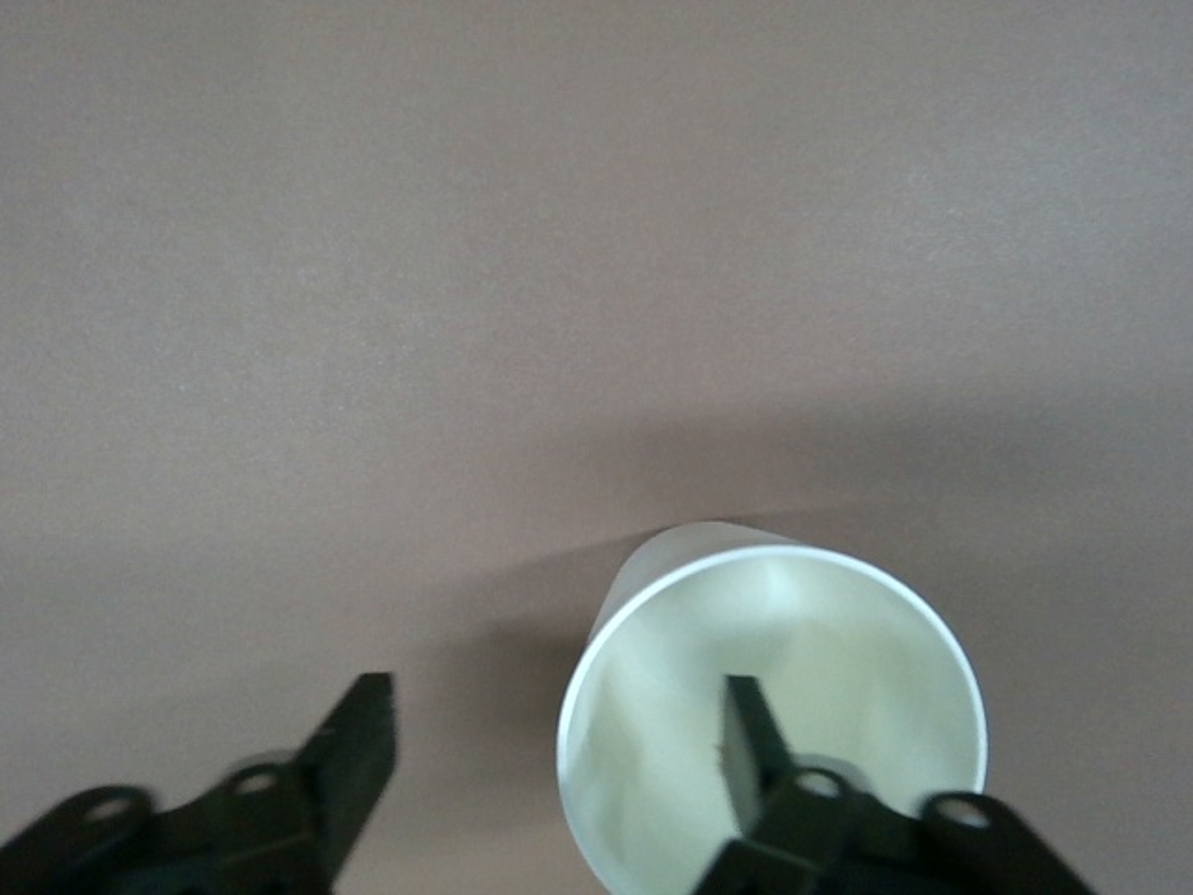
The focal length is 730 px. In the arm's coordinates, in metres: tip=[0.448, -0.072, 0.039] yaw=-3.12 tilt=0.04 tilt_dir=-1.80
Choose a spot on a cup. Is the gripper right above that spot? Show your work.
Cup: pixel (863, 672)
Going straight down, the gripper lands at: (557, 728)
Offset right in the picture ≈ 0.080 m
Offset up in the picture ≈ 0.001 m
Picture right, in the arm's axes = (cos(yaw), sin(yaw)) = (cos(-3.12), sin(-3.12)) = (-1.000, -0.022)
Picture up, in the arm's axes = (-sin(yaw), cos(yaw)) = (0.022, -1.000)
Move = offset right × picture right + offset up × picture up = 0.080 × (-1.000, -0.022) + 0.001 × (0.022, -1.000) = (-0.080, -0.003) m
Goal = tip + move = (0.448, -0.072) + (-0.080, -0.003) = (0.368, -0.075) m
Distance to move = √((-0.080)² + (-0.003)²) = 0.080 m
Lined up (within 0.02 m)? 0.080 ≥ 0.02, so no
